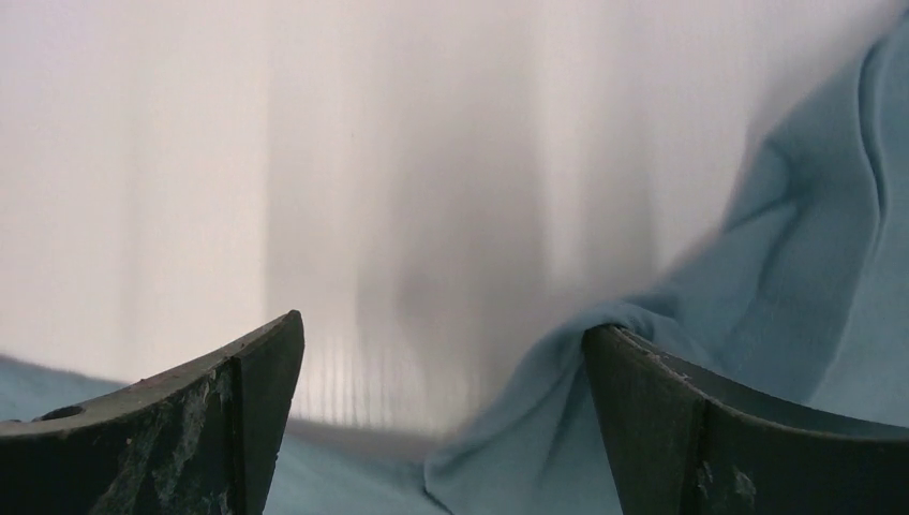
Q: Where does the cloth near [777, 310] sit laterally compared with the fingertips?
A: Right by 10.1 cm.
